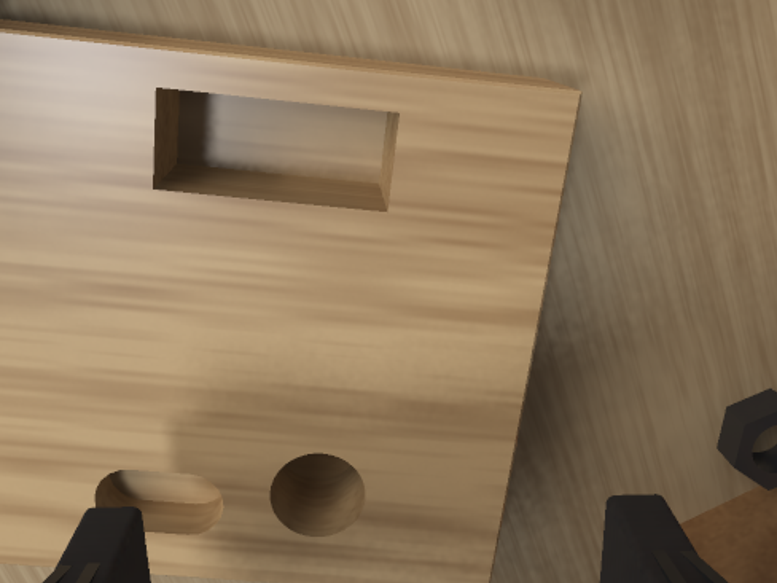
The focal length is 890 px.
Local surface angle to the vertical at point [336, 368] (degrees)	90
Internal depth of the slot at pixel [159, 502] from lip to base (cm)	1
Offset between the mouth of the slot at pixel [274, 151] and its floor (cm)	2
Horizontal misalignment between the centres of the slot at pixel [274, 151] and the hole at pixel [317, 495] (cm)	6
